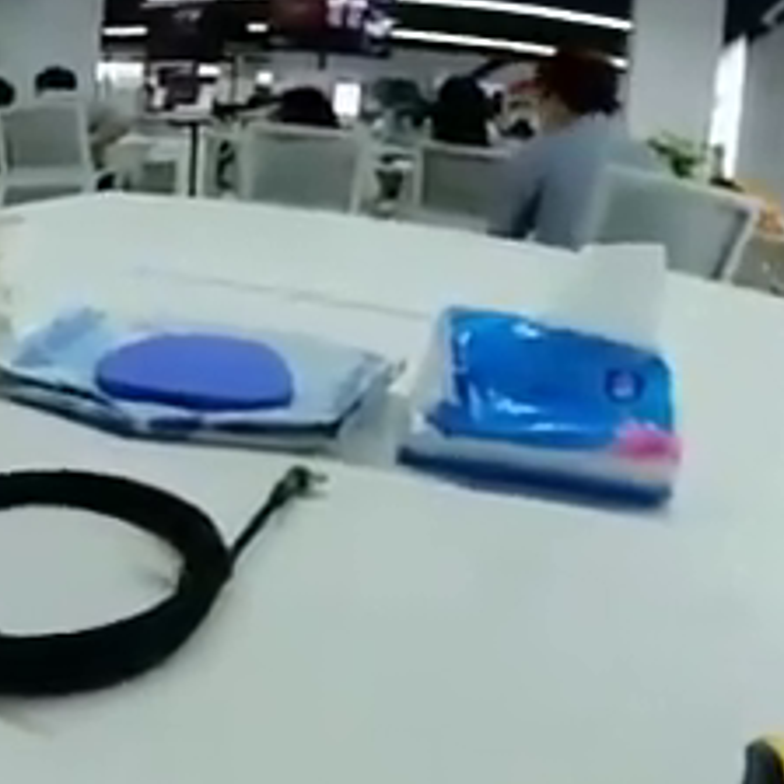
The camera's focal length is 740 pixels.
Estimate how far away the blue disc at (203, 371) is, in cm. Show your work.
Physical size: about 10.5 cm
Edge pixels: (96, 371), (288, 371)
Size in pixels = 288 - 96 = 192 px
Depth = focal length * physical size / size in pixels = 740 * 10.5 / 192 = 40.5 cm
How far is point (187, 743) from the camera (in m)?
0.181
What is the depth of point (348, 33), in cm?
331.5
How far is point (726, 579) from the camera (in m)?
0.268
